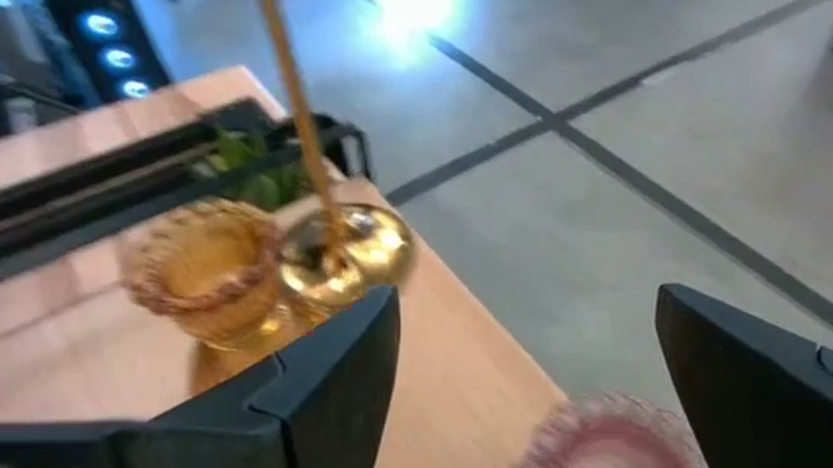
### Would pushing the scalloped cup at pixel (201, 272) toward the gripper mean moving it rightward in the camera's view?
yes

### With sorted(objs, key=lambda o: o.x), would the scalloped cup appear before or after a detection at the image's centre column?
before

